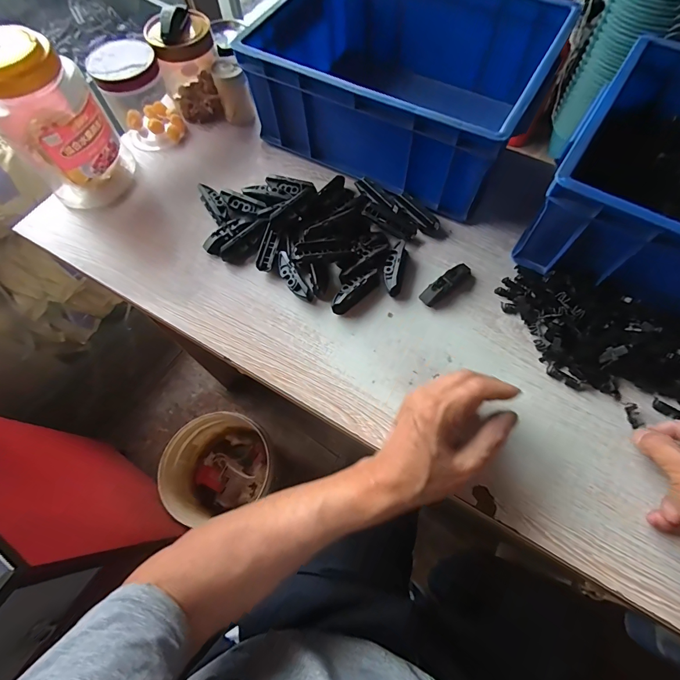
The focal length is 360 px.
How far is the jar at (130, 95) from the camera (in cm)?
51.2
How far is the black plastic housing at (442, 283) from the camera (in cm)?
42.6
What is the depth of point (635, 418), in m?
0.355
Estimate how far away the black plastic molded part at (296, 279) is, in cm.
43.2
